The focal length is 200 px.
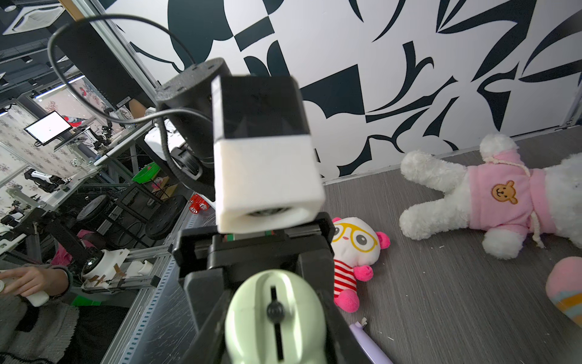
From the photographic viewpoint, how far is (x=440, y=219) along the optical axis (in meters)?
0.412

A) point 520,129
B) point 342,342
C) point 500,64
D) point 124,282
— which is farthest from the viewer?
point 124,282

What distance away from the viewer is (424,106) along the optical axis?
55.0cm

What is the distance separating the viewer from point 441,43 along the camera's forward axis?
1.496 ft

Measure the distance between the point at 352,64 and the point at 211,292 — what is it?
1.842 ft

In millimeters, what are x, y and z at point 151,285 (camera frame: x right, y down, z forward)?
(-441, 324, 696)

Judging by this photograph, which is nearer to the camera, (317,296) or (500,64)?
(317,296)

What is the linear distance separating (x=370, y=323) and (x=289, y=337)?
0.423 metres

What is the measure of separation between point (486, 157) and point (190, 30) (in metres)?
0.709

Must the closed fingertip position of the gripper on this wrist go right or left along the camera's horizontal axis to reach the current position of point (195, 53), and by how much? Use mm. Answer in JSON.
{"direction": "left", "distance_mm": 224}

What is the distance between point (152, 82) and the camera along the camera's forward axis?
1.996 feet

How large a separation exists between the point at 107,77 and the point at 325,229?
843 mm

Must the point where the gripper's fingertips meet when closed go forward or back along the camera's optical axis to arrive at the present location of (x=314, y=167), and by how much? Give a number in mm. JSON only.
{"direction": "back", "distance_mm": 35}

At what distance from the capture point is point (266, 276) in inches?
3.20

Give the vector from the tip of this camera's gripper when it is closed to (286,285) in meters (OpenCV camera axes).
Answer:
(0.002, -0.014, -0.016)

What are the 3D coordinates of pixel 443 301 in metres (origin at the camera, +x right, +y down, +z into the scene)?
(0.297, 0.200, 0.370)

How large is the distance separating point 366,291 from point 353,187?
28.3 cm

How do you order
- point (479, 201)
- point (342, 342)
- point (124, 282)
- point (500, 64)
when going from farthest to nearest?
point (124, 282), point (500, 64), point (479, 201), point (342, 342)

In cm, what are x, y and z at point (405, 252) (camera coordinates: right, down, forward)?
(27.7, 14.2, 44.8)

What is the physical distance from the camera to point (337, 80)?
53.8 cm

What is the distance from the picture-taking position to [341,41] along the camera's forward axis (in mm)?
479

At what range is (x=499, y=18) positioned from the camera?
0.416m

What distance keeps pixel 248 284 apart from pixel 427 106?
0.663m

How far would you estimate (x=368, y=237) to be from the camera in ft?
1.436

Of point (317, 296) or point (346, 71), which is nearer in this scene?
point (317, 296)

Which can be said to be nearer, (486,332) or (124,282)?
(486,332)

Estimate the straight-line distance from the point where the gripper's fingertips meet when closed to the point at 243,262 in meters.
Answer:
0.033
